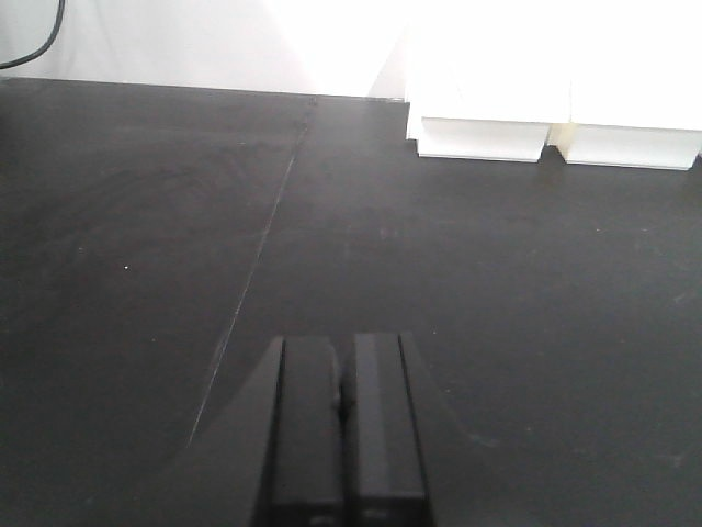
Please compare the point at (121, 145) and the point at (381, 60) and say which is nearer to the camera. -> the point at (121, 145)
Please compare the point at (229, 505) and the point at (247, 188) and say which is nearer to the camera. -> the point at (229, 505)
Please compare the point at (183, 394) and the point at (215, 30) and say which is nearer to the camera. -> the point at (183, 394)
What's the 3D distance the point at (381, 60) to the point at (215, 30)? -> 9.1 in
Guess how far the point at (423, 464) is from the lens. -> 3.1 in
